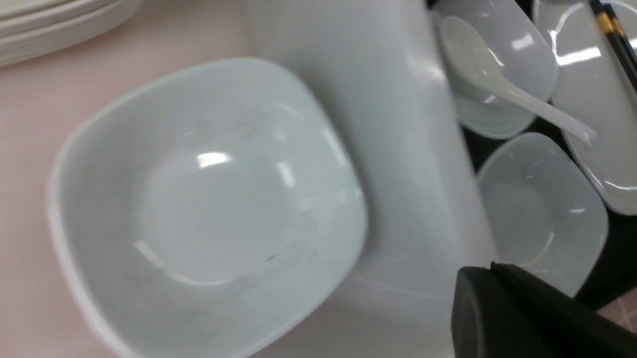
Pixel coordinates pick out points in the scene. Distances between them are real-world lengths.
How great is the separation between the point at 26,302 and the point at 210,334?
140mm

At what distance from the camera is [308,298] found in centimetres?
19.8

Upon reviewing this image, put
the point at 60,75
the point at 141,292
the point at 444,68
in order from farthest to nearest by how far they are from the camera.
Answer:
the point at 444,68 > the point at 60,75 > the point at 141,292

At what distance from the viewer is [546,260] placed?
37.3 centimetres

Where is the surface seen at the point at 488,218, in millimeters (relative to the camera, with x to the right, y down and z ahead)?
(137, 28, 367)

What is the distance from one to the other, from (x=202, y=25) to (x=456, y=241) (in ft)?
0.741

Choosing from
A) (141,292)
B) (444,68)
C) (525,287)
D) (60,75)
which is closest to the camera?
(525,287)

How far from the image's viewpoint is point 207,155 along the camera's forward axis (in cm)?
20.6

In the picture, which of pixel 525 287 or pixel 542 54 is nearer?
pixel 525 287

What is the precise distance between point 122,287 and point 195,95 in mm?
82

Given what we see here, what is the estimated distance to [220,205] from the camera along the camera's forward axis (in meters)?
0.207

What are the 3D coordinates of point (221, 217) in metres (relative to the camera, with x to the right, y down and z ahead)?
(-0.045, 0.015, 0.207)

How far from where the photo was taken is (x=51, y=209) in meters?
0.167

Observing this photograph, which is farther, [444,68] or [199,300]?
[444,68]

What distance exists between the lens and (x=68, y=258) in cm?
16.3

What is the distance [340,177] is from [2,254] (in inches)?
7.63

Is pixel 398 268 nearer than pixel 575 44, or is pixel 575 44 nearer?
pixel 398 268

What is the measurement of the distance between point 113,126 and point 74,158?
0.018m

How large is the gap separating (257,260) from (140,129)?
0.077 metres

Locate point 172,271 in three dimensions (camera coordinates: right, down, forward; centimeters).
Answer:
(-6.3, 3.7, 19.3)

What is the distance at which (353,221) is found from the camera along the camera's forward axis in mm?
209

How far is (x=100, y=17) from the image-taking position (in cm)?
24.0

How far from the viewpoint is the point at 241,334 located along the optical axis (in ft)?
0.598
